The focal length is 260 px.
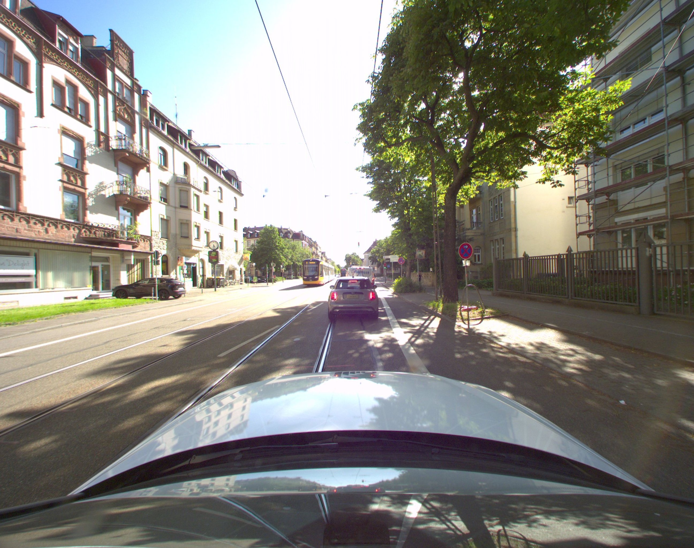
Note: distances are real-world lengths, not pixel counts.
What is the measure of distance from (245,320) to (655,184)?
19.1 metres

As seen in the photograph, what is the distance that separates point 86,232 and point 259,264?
143 ft

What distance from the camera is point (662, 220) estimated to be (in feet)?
36.2

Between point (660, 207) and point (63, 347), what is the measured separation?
72.4 ft

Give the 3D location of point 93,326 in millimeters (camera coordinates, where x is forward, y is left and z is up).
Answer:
(9058, 9022, -1862)

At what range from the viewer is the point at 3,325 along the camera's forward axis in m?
8.88

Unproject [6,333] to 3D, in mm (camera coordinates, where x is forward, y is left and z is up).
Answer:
(7956, 10599, -1859)

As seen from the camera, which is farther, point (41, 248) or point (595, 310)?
point (41, 248)

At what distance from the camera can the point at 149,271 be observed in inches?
911

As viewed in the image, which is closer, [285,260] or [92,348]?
[92,348]

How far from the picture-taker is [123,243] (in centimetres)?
1944

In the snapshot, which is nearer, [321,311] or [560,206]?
[321,311]

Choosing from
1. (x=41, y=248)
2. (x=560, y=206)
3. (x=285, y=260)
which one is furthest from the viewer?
(x=285, y=260)

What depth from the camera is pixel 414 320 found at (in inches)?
336

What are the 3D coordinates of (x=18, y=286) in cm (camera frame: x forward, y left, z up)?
(1640, 2103, -86)

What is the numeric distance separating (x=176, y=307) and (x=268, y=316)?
27.2 ft

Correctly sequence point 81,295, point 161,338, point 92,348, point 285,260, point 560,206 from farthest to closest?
1. point 285,260
2. point 560,206
3. point 81,295
4. point 161,338
5. point 92,348

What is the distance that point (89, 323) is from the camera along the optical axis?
967 centimetres

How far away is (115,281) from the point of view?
20045 millimetres

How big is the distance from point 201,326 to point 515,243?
944 inches

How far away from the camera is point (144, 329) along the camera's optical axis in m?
7.83

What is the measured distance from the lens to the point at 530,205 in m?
22.4

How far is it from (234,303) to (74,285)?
11210 millimetres
